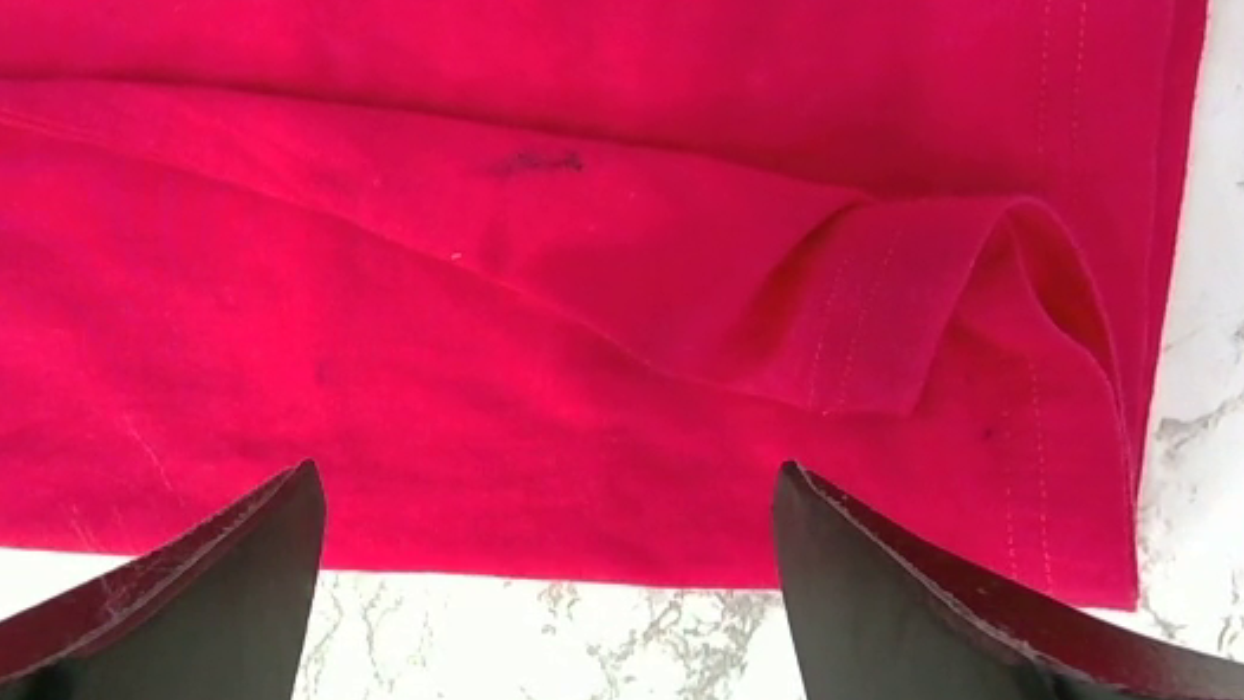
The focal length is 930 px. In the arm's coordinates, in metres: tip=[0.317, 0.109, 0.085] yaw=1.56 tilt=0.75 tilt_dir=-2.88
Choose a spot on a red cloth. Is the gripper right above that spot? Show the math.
Red cloth: at (552, 166)
Going straight down, the gripper lands at: (616, 409)
Offset right in the picture ~ -0.015 m
Offset up in the picture ~ 0.055 m
Picture right, in the arm's axes = (cos(yaw), sin(yaw)) = (cos(1.56), sin(1.56)) = (0.011, 1.000)
Picture up, in the arm's axes = (-sin(yaw), cos(yaw)) = (-1.000, 0.011)
Move = offset right * picture right + offset up * picture up = -0.015 * (0.011, 1.000) + 0.055 * (-1.000, 0.011) = (-0.055, -0.014) m
Goal = tip + move = (0.317, 0.109) + (-0.055, -0.014) = (0.262, 0.095) m
Length of the move = sqrt((-0.055)**2 + (-0.014)**2) = 0.057 m
Lined up (within 0.02 m)? 0.057 >= 0.02, so no
